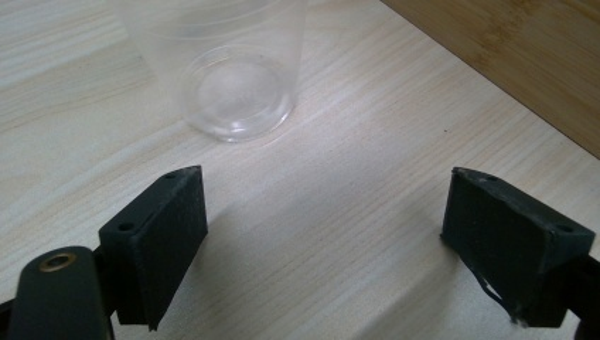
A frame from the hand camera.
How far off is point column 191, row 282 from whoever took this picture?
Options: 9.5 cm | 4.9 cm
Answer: 9.5 cm
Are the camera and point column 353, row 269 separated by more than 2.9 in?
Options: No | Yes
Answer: Yes
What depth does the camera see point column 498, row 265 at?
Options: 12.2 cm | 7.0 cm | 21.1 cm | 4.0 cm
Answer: 7.0 cm
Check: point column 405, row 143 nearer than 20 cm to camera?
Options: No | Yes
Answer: Yes
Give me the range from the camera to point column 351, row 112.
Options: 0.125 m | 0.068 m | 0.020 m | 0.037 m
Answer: 0.125 m
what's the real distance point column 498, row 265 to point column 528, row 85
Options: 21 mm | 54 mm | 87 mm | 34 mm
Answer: 87 mm
